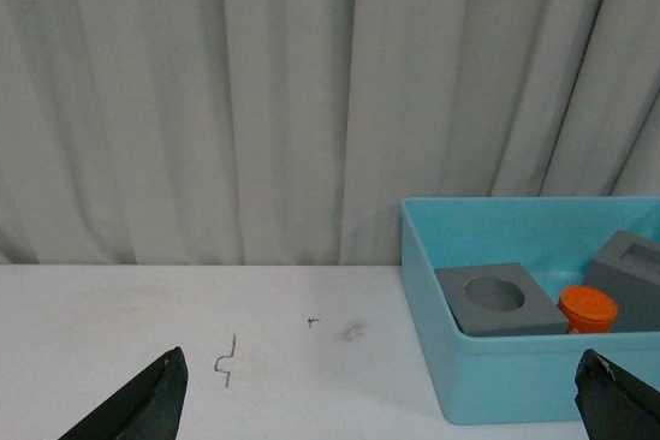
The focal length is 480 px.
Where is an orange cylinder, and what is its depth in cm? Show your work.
Location: (588, 309)
Edge pixels: (560, 309), (617, 309)
Size in pixels = 617 - 560 = 57 px
Actual size ≈ 4.5 cm
Distance from the camera = focal length × actual size / size in pixels = 480 × 4.5 / 57 = 37.9 cm
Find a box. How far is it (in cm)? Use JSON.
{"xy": [489, 379], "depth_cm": 36.2}
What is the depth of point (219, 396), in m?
0.420
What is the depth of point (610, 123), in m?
0.498
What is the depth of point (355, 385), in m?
0.433
